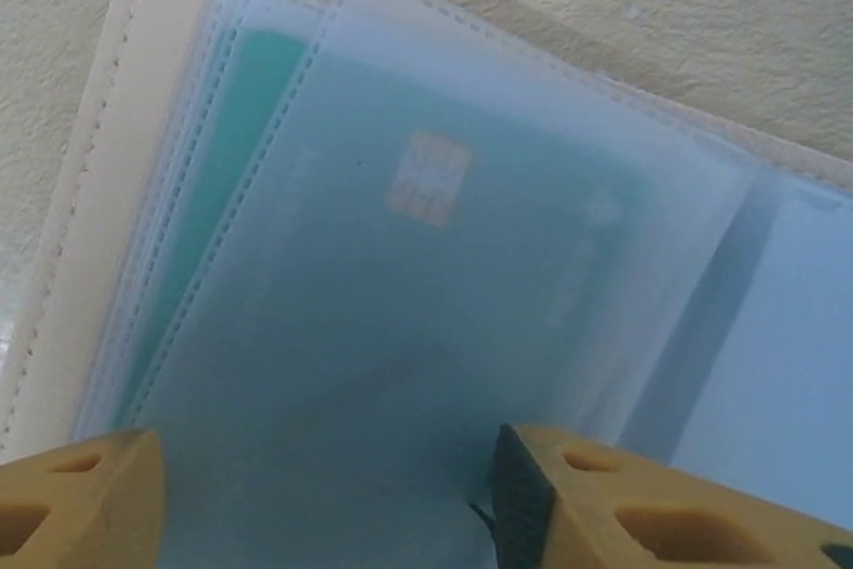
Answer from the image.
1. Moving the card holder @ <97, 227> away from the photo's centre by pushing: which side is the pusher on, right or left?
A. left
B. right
B.
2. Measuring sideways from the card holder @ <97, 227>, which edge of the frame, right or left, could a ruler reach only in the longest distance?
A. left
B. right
B.
